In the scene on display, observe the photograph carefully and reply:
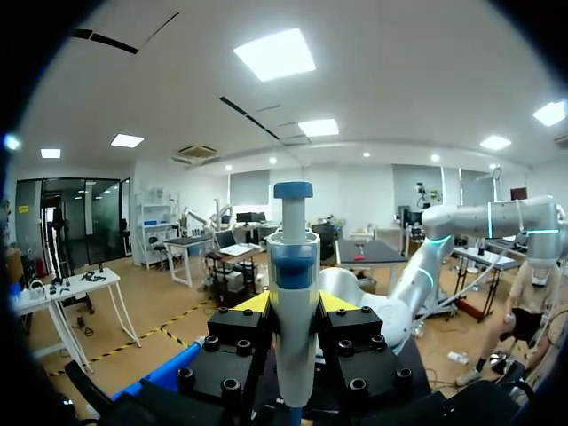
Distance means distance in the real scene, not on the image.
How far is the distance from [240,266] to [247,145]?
2.503 m

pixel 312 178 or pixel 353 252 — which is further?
pixel 312 178

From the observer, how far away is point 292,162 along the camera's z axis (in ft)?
16.687

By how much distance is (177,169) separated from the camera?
448.5cm

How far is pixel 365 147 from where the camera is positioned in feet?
11.634

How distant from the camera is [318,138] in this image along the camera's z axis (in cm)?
348.9

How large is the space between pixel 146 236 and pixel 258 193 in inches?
142.45

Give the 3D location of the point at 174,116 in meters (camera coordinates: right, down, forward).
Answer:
(-1.688, -1.502, 1.992)

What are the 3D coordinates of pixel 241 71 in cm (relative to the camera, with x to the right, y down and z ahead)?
(-50.3, -149.3, 138.0)

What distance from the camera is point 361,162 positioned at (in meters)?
4.892

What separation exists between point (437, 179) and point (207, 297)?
247.56 inches

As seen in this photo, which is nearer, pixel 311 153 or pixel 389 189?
pixel 311 153

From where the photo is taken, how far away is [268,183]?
5.790 m

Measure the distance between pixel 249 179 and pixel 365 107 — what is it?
455.8 cm

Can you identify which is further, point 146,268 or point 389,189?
point 389,189

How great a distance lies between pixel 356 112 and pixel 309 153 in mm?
2016

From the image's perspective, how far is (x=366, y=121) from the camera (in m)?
2.526

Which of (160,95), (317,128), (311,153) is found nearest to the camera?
(160,95)

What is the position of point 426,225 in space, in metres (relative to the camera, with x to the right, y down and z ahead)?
(0.402, 0.013, 0.463)

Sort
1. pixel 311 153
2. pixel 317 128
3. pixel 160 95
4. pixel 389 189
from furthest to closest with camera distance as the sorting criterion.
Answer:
1. pixel 389 189
2. pixel 311 153
3. pixel 317 128
4. pixel 160 95

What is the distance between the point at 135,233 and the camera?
11.130 feet

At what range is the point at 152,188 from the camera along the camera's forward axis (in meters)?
3.738

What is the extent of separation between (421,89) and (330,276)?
7.740 ft
